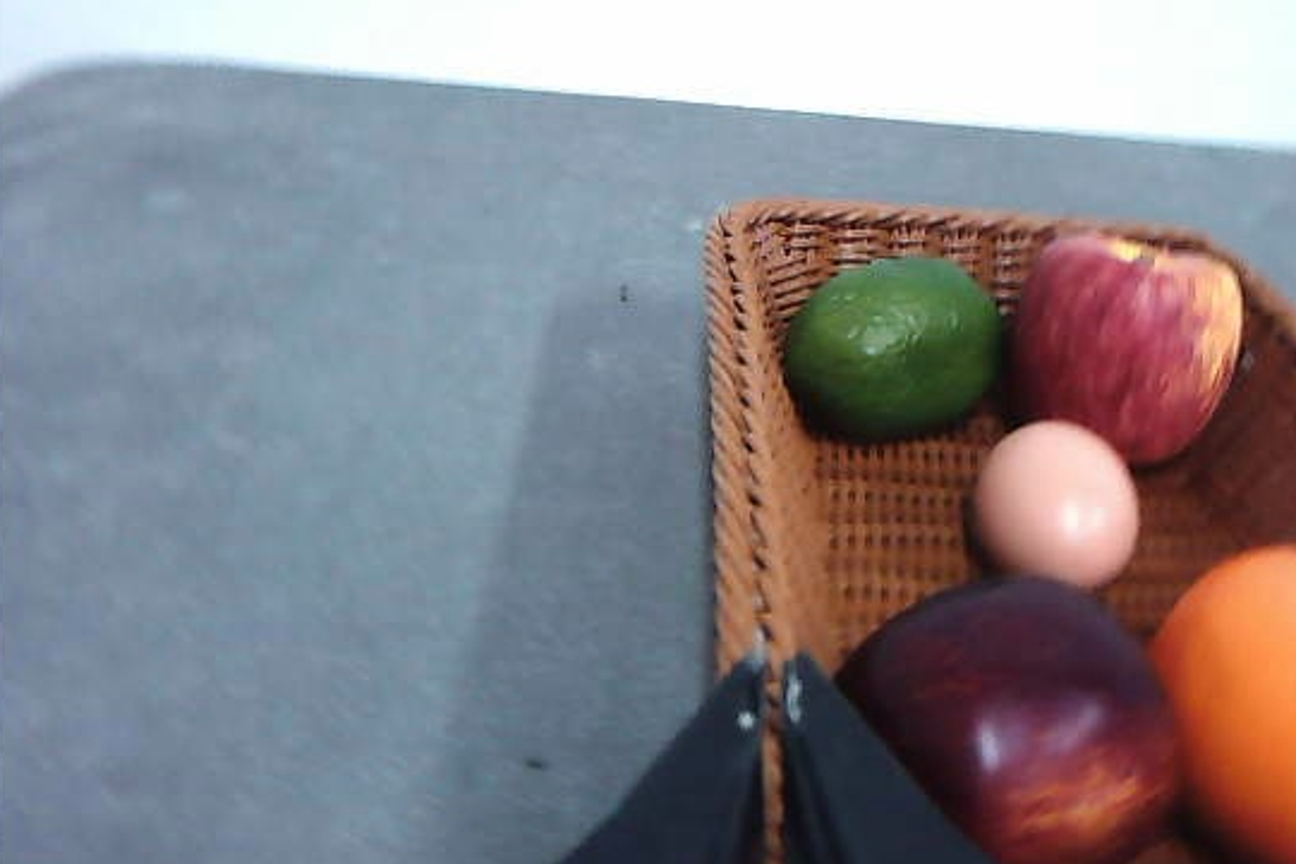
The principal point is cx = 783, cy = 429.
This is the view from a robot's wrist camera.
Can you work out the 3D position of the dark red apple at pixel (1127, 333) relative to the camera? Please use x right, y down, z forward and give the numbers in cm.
10.4, -2.9, 33.0
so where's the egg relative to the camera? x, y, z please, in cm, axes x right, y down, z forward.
7.3, 2.1, 28.8
